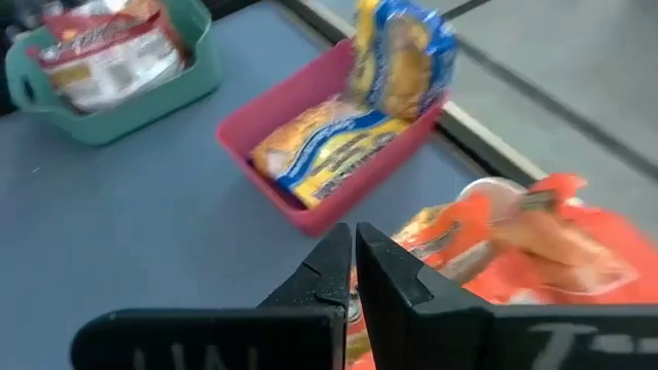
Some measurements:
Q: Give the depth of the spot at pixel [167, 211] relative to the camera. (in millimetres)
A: 333 millimeters.
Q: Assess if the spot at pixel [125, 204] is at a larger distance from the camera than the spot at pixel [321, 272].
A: Yes.
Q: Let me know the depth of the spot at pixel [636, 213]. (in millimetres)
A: 1169 millimeters.
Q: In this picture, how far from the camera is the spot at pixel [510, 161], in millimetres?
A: 314 millimeters.
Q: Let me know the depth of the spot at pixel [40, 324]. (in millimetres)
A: 281 millimeters.
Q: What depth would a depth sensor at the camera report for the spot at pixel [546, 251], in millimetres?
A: 166 millimeters.
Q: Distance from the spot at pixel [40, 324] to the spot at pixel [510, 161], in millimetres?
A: 437 millimeters.
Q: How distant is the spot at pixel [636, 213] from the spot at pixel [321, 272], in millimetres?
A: 1547 millimeters.
